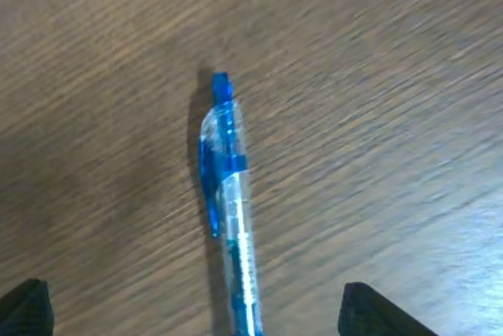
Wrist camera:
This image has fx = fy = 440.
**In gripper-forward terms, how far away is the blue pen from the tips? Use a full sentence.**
The approach depth from the fingertips to the blue pen is about 2.2 in.

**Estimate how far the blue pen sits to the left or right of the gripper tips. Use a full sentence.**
The sideways correction needed to align the end effector with the blue pen is 0.3 in right.

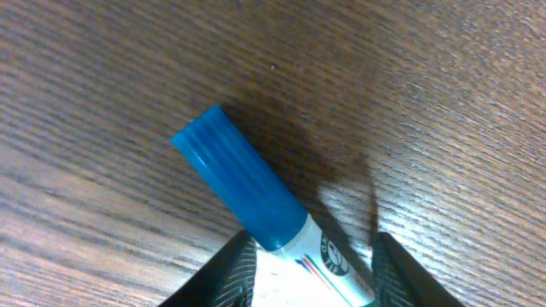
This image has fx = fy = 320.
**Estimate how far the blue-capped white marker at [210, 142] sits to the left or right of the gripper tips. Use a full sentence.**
The sideways correction needed to align the end effector with the blue-capped white marker is 0.9 in left.

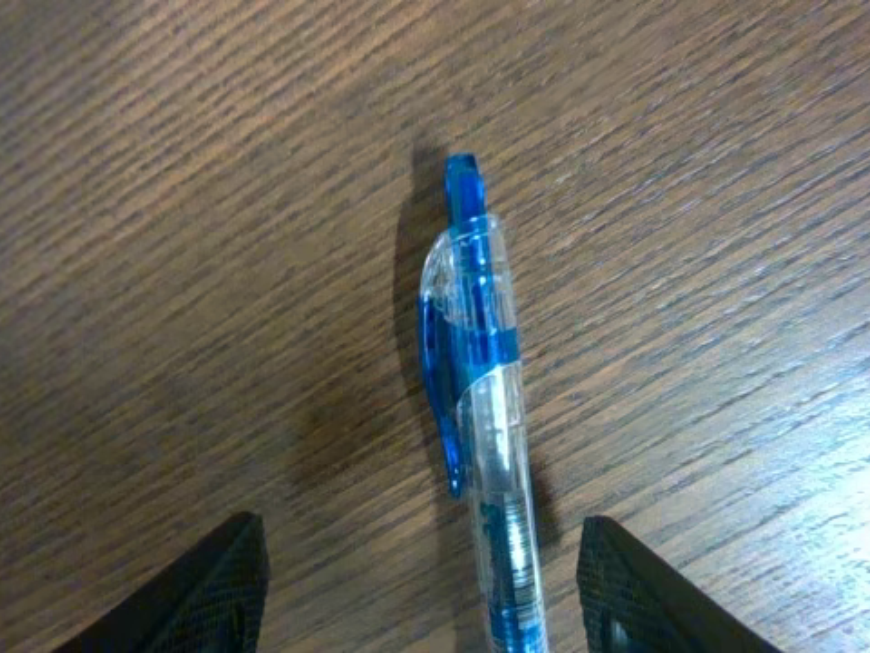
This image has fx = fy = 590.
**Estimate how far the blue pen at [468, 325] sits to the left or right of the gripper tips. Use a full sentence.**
The sideways correction needed to align the end effector with the blue pen is 0.3 in right.

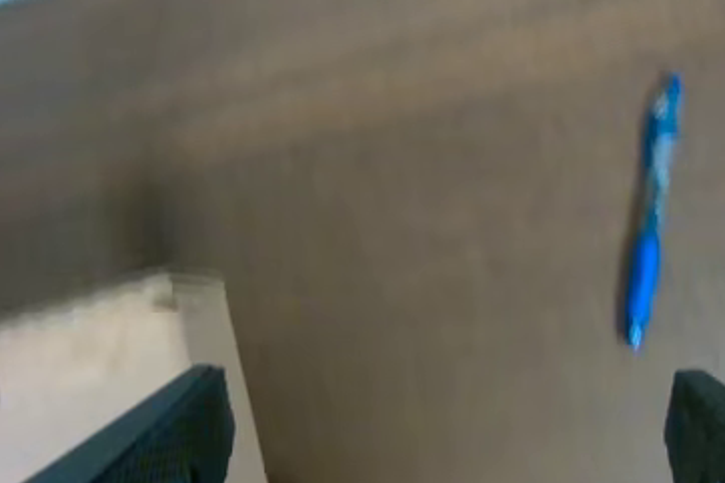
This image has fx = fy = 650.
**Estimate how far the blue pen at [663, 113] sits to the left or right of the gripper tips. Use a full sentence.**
The sideways correction needed to align the end effector with the blue pen is 4.4 in right.

